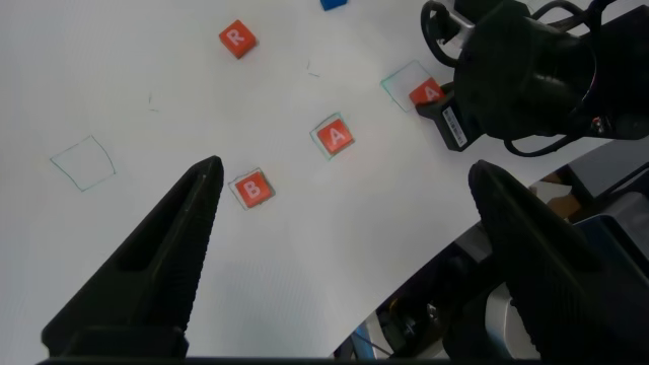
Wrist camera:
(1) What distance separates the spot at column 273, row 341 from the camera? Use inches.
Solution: about 14.1 in
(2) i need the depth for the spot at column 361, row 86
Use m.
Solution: about 0.395 m
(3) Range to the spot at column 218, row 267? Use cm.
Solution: about 36.0 cm
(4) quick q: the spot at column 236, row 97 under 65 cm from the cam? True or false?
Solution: true
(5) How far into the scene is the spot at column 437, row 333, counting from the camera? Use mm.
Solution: about 378 mm
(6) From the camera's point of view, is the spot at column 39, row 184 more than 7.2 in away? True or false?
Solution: true
